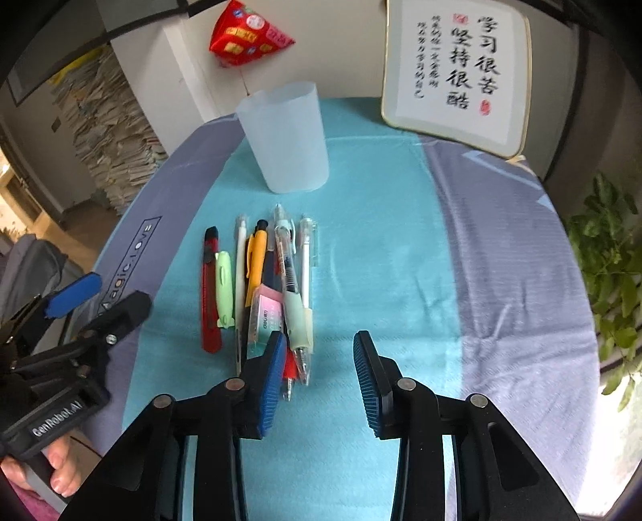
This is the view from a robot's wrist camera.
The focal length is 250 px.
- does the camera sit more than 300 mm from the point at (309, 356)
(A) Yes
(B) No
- (B) No
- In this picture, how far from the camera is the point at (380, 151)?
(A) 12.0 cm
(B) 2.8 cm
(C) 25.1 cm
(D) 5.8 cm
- (C) 25.1 cm
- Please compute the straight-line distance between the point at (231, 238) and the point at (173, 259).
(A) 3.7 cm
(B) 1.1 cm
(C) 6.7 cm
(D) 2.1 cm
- (C) 6.7 cm
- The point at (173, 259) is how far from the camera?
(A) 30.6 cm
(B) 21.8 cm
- (B) 21.8 cm
